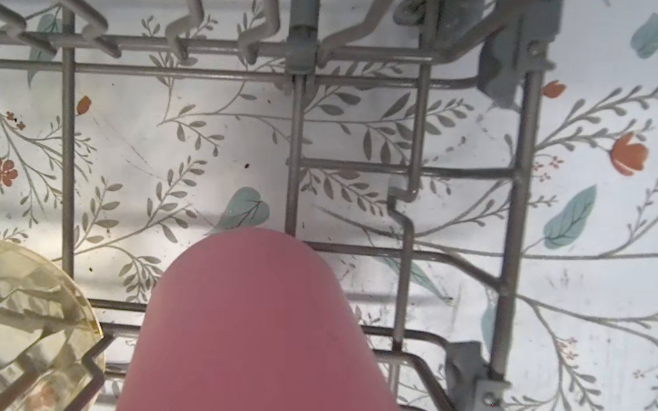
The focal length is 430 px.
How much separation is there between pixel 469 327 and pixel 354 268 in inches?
2.36

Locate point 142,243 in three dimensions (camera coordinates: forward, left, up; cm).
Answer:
(19.7, 9.1, -1.7)

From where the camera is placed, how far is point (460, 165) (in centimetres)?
20.8

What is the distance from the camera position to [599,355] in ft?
0.71

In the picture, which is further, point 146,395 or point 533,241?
point 533,241

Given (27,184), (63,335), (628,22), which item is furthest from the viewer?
(628,22)

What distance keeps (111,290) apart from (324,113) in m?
0.13

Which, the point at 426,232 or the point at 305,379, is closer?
the point at 305,379

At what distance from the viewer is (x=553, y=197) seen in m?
0.21

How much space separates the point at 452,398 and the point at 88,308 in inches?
5.11

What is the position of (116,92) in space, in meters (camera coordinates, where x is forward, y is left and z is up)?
(0.193, 0.100, 0.050)

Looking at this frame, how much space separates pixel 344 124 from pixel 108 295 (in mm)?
137

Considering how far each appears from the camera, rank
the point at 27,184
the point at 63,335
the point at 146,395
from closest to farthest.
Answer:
the point at 146,395 < the point at 63,335 < the point at 27,184

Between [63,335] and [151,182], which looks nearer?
[63,335]

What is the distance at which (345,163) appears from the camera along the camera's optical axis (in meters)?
0.20

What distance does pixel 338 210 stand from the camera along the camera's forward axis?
20.4cm

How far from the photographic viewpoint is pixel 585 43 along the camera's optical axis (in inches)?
8.26

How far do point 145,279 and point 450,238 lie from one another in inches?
5.73

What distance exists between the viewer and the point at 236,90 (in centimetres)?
19.8

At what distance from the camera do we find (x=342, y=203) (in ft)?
0.67

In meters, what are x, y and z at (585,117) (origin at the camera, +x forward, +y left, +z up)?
(0.212, -0.109, 0.035)

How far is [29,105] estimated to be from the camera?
18.9 cm

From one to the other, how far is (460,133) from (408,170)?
3.5 centimetres
